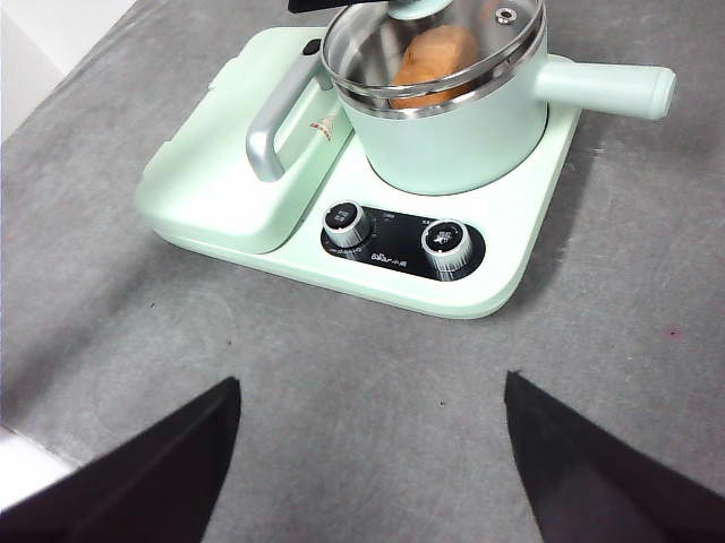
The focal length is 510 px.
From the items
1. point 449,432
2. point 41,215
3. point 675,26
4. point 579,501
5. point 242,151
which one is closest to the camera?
point 579,501

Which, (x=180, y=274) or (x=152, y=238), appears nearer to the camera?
(x=180, y=274)

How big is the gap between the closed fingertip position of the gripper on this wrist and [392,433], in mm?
260

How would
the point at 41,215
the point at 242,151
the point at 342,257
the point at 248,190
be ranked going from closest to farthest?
the point at 342,257, the point at 248,190, the point at 242,151, the point at 41,215

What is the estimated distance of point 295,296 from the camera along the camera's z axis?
0.461m

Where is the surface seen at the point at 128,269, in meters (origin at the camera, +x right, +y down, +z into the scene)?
(-0.261, 0.000, 0.551)

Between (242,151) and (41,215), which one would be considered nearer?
(242,151)

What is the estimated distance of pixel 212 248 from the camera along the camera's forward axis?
1.489ft

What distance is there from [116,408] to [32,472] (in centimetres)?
9.0

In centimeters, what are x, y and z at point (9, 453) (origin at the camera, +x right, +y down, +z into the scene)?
(-33.3, 16.9, 46.9)

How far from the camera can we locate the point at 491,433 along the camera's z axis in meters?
0.346

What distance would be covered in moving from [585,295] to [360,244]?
171 mm

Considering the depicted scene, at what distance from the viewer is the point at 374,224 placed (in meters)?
0.402

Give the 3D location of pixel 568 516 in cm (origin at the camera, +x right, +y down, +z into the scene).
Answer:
(3.5, 4.4, 9.1)

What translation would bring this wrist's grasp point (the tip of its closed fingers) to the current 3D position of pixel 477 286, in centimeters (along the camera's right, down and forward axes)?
(7.1, -1.8, 22.4)

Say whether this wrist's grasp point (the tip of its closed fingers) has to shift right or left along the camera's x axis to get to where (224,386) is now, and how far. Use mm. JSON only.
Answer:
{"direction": "left", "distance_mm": 34}

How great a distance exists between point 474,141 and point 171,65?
0.597 metres

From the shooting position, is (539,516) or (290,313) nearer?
(539,516)

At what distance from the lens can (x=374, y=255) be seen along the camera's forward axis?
387 mm

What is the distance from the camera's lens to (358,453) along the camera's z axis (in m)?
0.368

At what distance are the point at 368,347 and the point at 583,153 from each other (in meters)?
0.252

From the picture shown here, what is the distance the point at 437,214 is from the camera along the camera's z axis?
390 mm

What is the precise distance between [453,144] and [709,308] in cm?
20.5

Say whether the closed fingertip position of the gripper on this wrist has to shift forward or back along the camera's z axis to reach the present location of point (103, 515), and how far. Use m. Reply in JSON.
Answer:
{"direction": "back", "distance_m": 0.053}

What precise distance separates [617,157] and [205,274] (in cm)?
39.4

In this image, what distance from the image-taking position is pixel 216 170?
45.0 cm

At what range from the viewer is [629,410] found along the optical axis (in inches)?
12.94
